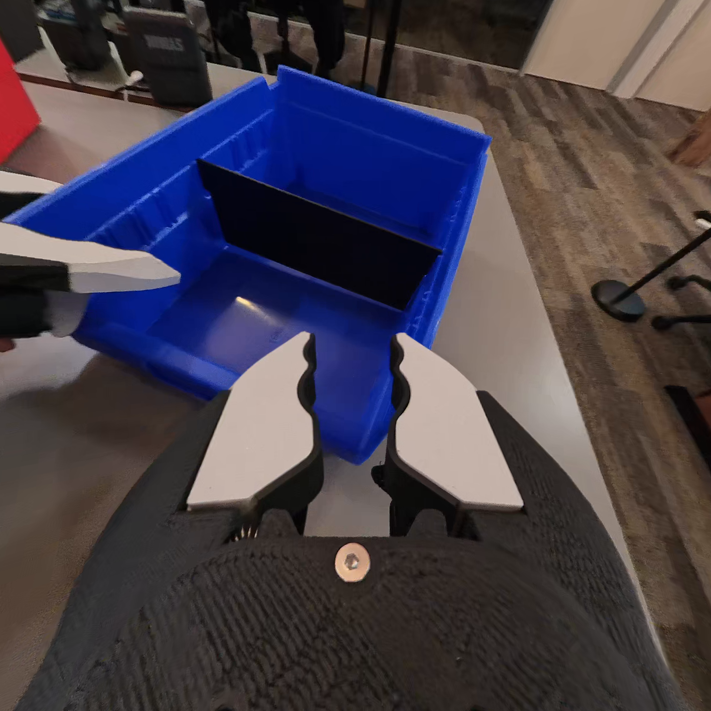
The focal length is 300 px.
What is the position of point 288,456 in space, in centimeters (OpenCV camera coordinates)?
(-1.6, 2.5, 7.3)

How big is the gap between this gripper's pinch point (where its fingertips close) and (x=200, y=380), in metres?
0.094

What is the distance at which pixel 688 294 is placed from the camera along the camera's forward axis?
1.536 meters

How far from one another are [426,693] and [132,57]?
670 mm

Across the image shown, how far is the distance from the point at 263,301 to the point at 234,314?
27 millimetres

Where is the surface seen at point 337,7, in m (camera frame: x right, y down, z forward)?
(-0.091, -1.718, 1.475)

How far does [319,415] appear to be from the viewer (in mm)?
169

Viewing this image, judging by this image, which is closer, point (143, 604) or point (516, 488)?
point (143, 604)

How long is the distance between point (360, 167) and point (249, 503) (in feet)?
1.132

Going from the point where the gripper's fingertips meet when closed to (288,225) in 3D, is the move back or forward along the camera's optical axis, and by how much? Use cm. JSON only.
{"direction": "forward", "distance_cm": 10.0}

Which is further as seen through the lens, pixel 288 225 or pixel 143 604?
pixel 288 225

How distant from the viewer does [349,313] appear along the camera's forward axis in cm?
27.1

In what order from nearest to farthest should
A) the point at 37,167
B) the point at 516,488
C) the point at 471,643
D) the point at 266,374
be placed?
the point at 471,643 → the point at 516,488 → the point at 266,374 → the point at 37,167

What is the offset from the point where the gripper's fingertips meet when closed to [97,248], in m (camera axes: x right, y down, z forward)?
(-0.134, -0.048, 0.011)

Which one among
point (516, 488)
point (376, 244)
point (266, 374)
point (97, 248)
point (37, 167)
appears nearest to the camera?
point (516, 488)

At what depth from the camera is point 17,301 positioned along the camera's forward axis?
0.143 meters

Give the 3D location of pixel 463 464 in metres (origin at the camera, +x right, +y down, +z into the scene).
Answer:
(0.026, 0.026, 0.071)

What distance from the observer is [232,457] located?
72mm

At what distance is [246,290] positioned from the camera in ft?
0.880

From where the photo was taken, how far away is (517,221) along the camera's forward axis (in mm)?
1661

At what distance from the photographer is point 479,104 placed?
7.968 feet

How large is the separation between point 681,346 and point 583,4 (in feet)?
10.726

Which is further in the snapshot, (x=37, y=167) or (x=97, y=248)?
(x=37, y=167)

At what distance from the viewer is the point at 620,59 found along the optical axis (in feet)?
9.412

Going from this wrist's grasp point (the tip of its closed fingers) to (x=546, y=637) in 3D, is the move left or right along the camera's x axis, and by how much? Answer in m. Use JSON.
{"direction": "right", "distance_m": 0.028}

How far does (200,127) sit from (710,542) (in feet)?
5.262

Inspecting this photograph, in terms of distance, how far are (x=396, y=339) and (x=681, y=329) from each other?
1994mm
